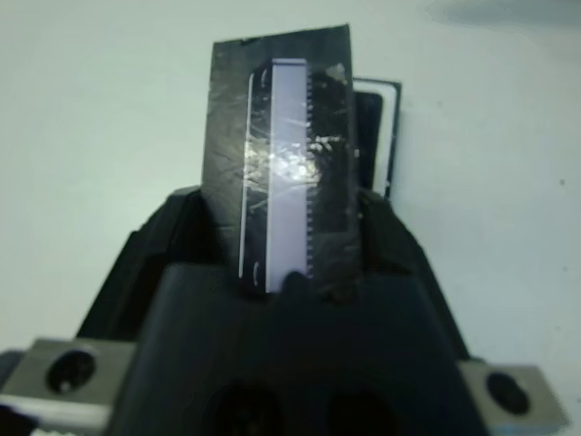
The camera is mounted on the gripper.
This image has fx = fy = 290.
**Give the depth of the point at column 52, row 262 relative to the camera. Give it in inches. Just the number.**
7

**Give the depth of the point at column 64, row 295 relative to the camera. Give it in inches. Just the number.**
7

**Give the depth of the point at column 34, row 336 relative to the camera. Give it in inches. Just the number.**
6

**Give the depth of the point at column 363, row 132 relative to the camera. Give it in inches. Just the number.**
7

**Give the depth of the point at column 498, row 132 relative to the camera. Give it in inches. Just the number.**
8

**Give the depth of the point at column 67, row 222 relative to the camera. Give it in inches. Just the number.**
7

